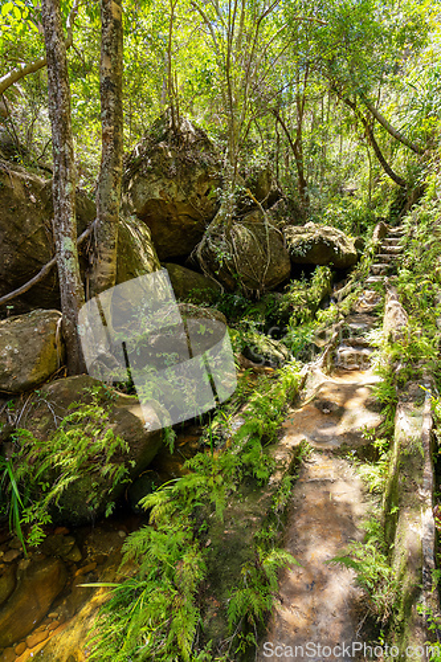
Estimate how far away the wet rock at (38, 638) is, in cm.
289.5
